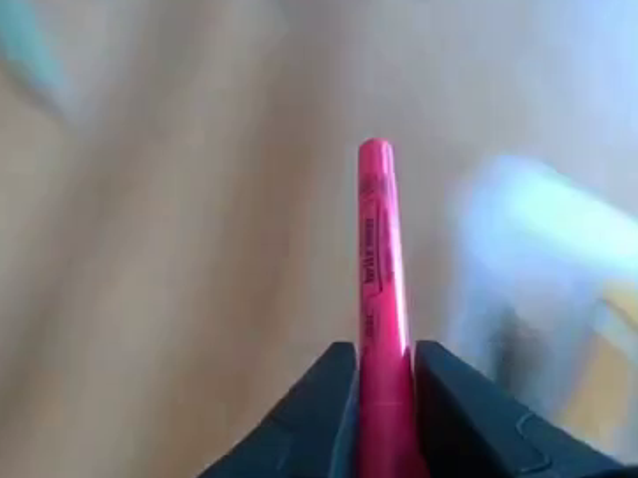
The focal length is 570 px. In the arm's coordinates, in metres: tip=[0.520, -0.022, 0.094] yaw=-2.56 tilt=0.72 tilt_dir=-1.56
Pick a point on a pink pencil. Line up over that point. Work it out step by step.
Pink pencil: at (376, 300)
Spot straight below the gripper: (230, 380)
Error right in the image: about -0.004 m
Error up in the image: about 0.011 m
Image right, in the arm's axes = (cos(yaw), sin(yaw)) = (cos(-2.56), sin(-2.56)) = (-0.836, -0.549)
Image up, in the arm's axes = (-sin(yaw), cos(yaw)) = (0.549, -0.836)
Move = error right * image right + error up * image up = -0.004 * (-0.836, -0.549) + 0.011 * (0.549, -0.836) = (0.009, -0.007) m
Target = tip + move = (0.520, -0.022) + (0.009, -0.007) = (0.529, -0.029) m
Length of the move = sqrt(0.009^2 + (-0.007)^2) = 0.011 m
Lined up already (within 0.02 m)? 0.011 < 0.02, so yes
